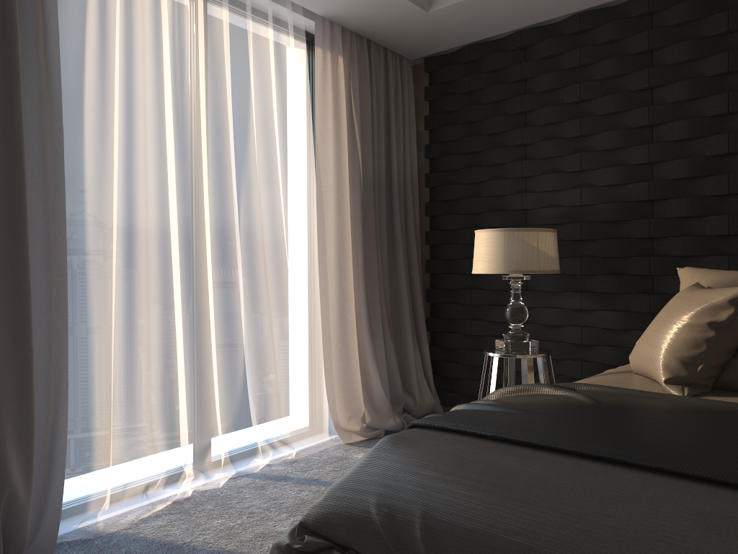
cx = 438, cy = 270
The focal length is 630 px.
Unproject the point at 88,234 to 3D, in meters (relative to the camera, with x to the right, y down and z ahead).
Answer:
(-1.41, -0.15, 2.54)

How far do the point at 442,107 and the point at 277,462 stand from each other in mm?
2474

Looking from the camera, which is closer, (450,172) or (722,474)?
(722,474)

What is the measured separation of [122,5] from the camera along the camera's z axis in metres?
2.71

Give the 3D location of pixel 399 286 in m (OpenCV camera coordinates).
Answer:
(-0.26, 0.11, 4.17)

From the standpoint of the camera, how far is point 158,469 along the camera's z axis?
2821mm

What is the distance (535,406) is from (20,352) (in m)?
1.75

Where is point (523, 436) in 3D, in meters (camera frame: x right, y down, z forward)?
(0.22, 0.43, 1.65)

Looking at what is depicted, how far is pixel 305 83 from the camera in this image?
11.9 feet

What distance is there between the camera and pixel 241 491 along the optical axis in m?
2.97

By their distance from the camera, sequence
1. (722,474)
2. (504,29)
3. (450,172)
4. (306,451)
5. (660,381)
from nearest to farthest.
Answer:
(722,474) → (660,381) → (306,451) → (504,29) → (450,172)

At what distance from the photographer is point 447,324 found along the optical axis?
4324 millimetres

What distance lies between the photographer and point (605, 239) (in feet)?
11.7

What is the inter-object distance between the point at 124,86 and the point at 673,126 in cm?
262

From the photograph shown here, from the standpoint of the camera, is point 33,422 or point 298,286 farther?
point 298,286

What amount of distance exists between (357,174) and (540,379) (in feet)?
5.34

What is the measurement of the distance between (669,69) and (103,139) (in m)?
2.71

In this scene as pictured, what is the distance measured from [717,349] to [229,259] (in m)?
2.22

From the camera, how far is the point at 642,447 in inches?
58.8

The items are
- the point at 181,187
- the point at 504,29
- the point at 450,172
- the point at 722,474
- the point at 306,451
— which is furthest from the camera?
the point at 450,172

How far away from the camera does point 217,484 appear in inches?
119

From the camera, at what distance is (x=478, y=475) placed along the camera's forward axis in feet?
5.01

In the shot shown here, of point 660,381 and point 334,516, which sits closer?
point 334,516
